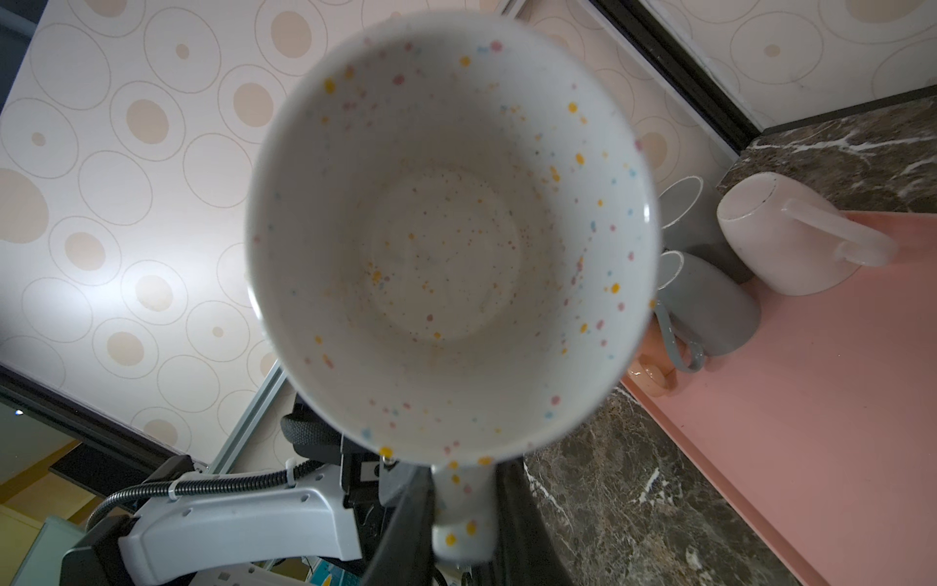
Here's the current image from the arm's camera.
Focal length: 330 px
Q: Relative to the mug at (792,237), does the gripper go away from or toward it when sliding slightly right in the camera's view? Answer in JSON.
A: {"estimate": "toward"}
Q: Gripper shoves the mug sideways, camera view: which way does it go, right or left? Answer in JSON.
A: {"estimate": "right"}
